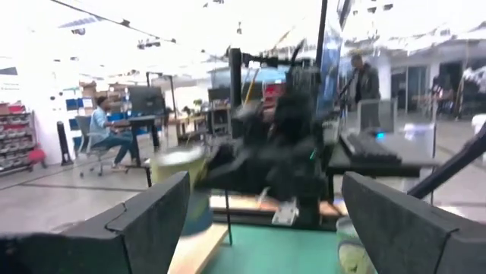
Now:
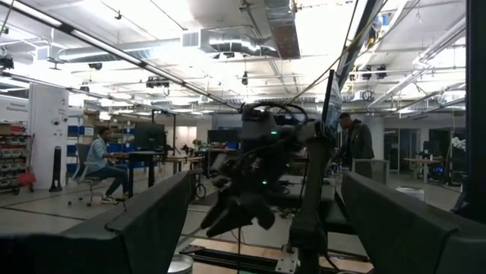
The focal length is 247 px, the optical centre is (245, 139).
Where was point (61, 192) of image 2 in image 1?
[72, 165]
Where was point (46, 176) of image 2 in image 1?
[55, 151]
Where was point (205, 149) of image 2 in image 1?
[207, 108]
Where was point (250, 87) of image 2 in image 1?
[247, 37]
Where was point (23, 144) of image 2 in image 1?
[25, 123]
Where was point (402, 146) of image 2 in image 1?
[410, 84]
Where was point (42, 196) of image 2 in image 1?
[56, 171]
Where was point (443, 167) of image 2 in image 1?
[453, 101]
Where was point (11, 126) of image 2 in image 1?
[8, 106]
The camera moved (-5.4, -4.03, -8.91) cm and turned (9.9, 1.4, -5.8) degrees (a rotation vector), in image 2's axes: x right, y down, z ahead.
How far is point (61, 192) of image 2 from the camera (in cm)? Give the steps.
Match in image 1: (72, 165)
Lens distortion: small
Corrected for the turn = (72, 165) rotated by (-9.9, -1.4, 5.8) degrees = (54, 191)
Parallax in x = 54 - 61 = -7 px, too small to triangulate
Depth ≈ 475.1 cm
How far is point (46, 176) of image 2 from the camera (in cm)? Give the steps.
Match in image 1: (55, 151)
Lens distortion: small
Corrected for the turn = (55, 151) rotated by (-9.9, -1.4, 5.8) degrees = (39, 175)
Parallax in x = 39 - 46 = -7 px, too small to triangulate
Depth ≈ 484.0 cm
